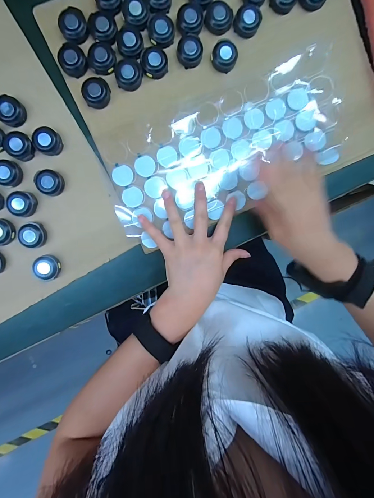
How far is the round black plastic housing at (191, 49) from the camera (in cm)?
27.6
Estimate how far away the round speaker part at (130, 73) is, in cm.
27.4
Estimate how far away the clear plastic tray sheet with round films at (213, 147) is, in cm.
29.4
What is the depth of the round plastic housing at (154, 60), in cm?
27.6
